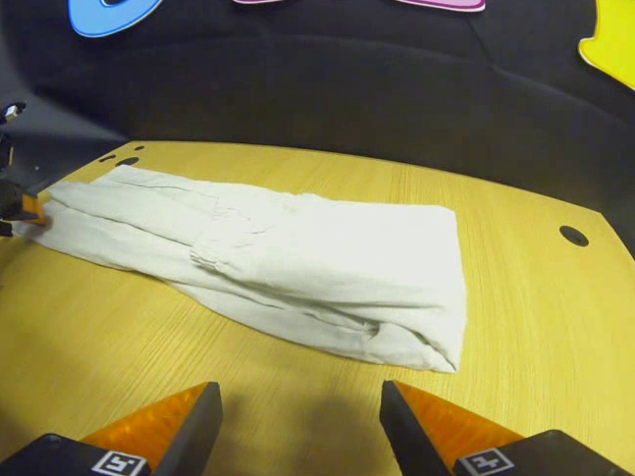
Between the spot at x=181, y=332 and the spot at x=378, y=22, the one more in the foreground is the spot at x=181, y=332.
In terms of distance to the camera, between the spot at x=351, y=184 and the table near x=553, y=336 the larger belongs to the spot at x=351, y=184.
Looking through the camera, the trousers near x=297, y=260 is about twenty-seven centimetres away.
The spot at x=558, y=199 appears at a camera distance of fifty centimetres.
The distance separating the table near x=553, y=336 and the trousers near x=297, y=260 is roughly twenty-nine centimetres.
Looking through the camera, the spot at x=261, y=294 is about twenty-eight centimetres away.
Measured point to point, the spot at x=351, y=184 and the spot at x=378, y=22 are thirty centimetres apart.
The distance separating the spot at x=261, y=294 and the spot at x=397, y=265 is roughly thirteen centimetres.
